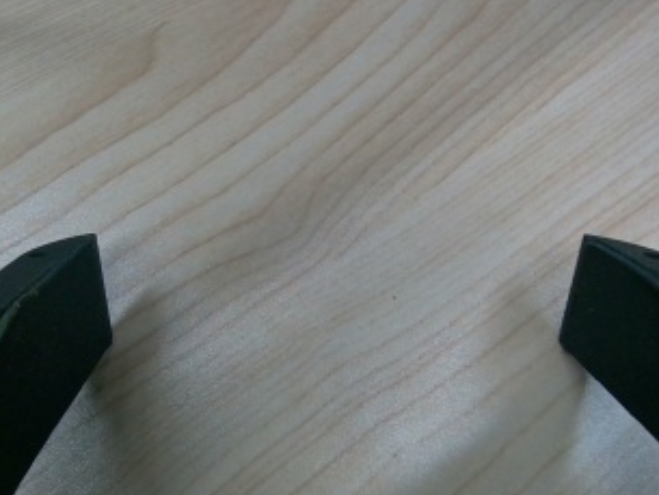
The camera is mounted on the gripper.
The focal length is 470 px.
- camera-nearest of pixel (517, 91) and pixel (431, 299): pixel (431, 299)
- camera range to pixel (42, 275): 78 mm
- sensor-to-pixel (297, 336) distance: 132 mm
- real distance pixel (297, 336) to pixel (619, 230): 108 mm
